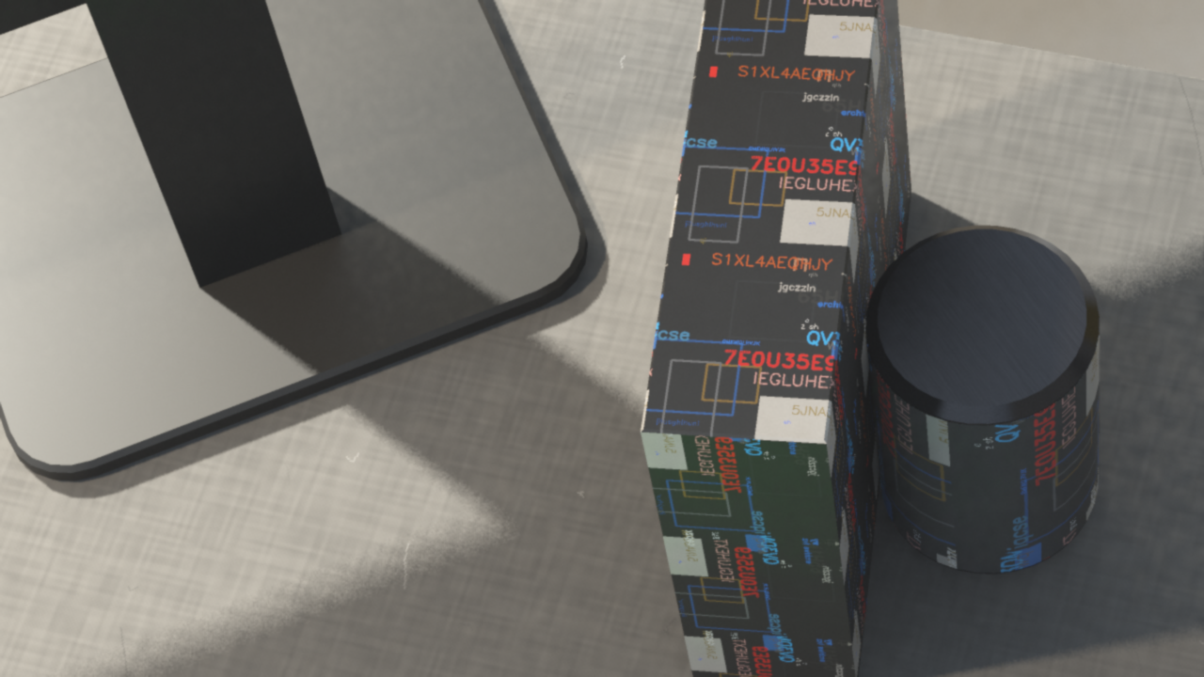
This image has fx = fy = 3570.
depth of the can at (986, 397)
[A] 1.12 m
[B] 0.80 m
A
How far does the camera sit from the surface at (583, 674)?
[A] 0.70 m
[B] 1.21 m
B
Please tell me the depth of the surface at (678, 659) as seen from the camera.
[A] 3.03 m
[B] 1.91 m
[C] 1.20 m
C
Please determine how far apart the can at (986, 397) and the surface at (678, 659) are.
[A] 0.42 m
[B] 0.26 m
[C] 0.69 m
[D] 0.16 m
D
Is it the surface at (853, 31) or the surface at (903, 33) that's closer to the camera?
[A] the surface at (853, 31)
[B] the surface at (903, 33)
A
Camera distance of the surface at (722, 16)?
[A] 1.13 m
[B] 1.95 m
A
